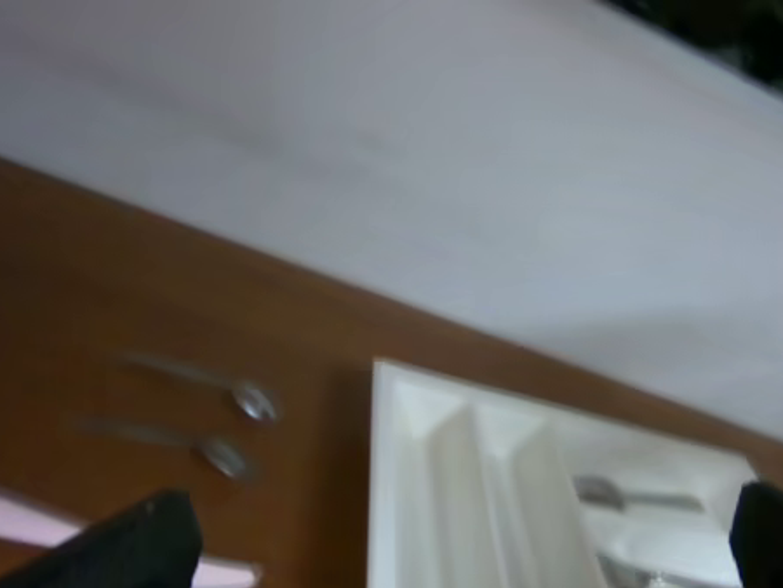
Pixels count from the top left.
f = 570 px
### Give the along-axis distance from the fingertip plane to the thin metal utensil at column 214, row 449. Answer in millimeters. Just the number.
257

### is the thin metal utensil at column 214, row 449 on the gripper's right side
no

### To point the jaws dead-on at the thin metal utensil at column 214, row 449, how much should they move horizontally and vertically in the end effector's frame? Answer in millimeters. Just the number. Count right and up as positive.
[-188, -199]

